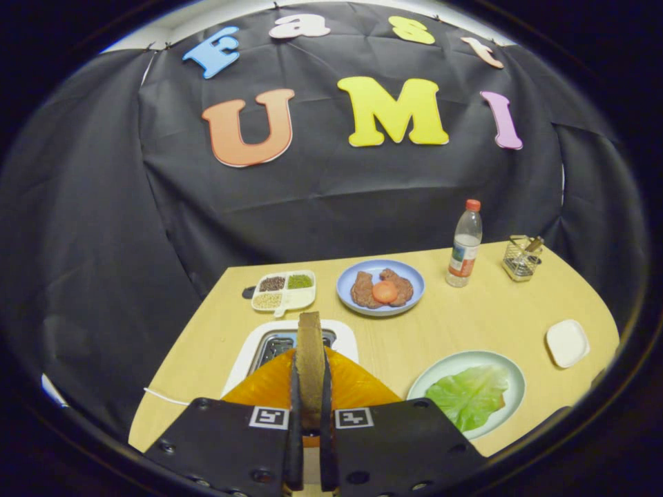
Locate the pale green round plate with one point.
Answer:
(513, 376)

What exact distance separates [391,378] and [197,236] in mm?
799

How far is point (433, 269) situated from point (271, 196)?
1.884 feet

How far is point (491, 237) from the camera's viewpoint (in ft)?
2.616

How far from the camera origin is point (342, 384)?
90mm

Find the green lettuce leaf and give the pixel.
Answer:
(469, 395)

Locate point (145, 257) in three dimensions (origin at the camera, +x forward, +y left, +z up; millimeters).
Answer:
(569, 642, -33)

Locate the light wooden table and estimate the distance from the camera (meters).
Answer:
(461, 317), 0.391 meters

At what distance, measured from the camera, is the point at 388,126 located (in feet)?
2.048

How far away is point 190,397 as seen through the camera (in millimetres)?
231

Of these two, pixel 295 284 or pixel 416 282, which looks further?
pixel 295 284

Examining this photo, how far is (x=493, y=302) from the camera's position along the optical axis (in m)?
0.407

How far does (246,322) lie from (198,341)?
12.6cm

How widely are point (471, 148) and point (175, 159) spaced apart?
1.082m

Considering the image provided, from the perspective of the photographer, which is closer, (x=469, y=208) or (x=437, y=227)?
(x=469, y=208)

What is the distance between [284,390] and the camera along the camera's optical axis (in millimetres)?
83

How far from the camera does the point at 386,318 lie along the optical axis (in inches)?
17.14

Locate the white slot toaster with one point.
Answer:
[288, 342]

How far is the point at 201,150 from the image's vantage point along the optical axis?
60.2 cm

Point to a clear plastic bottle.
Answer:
(464, 245)

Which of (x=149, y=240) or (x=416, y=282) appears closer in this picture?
(x=416, y=282)

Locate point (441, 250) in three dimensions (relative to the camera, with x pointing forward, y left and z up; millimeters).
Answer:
(682, -370, -5)
